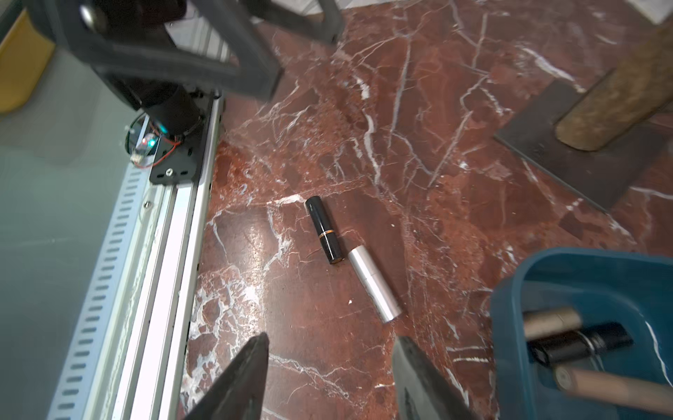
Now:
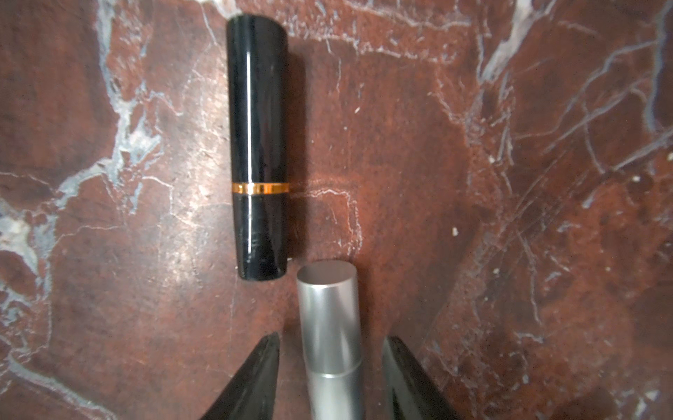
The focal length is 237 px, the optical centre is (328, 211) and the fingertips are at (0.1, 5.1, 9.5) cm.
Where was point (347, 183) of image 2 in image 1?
[351, 227]
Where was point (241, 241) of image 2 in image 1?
[327, 249]
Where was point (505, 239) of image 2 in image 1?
[410, 220]
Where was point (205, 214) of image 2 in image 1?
[311, 256]
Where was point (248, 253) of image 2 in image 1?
[330, 252]
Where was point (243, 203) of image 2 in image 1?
[323, 238]
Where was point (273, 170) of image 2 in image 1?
[329, 227]
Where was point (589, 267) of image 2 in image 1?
[444, 215]
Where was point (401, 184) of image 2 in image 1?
[368, 219]
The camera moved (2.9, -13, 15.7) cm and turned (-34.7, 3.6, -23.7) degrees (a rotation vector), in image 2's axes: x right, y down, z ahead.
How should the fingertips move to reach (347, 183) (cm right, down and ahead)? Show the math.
Same point in image 1: (351, 227)
Lens distortion: small
With the camera's turn undone = (351, 227) rotated by (34.7, -3.6, 23.7) degrees = (362, 81)
Disparity in y = 81 − 183 = -102 px
Pixels from centre = 81 − 211 = -130 px
Depth = (focal length × move down − pixels from centre × move ahead) ÷ disparity = (237 × (-13) − (-130) × 15.7) ÷ (-102) = (-3081 − (-2041)) ÷ (-102) = -1040 ÷ (-102) = 10.2 cm
Right of the camera = (x − centre x) × depth ÷ focal length = (347 − 328) × 10.2 ÷ 237 = 0.8 cm
Down from the camera = (y − centre y) × depth ÷ focal length = (183 − 211) × 10.2 ÷ 237 = -1.2 cm
Offset = (right, down, depth) − fingertips = (0.8, -1.2, 10.2) − (0.1, 5.1, 9.5) = (0.7, -6.3, 0.7) cm
Between the fingers? no
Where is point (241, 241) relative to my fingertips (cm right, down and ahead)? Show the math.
Same point in image 1: (327, 249)
Lens distortion: small
With the camera's turn undone = (327, 249) rotated by (34.7, -3.6, 23.7) degrees = (327, 94)
Disparity in y = 94 − 241 = -147 px
Pixels from centre = 94 − 211 = -117 px
Depth = (focal length × move down − pixels from centre × move ahead) ÷ disparity = (237 × (-13) − (-117) × 15.7) ÷ (-147) = (-3081 − (-1836.9)) ÷ (-147) = -1244.1 ÷ (-147) = 8.5 cm
Right of the camera = (x − centre x) × depth ÷ focal length = (241 − 328) × 8.5 ÷ 237 = -3.1 cm
Down from the camera = (y − centre y) × depth ÷ focal length = (241 − 211) × 8.5 ÷ 237 = 1.1 cm
Offset = (right, down, depth) − fingertips = (-3.1, 1.1, 8.5) − (0.1, 5.1, 9.5) = (-3.2, -4.0, -1.0) cm
Between the fingers? no
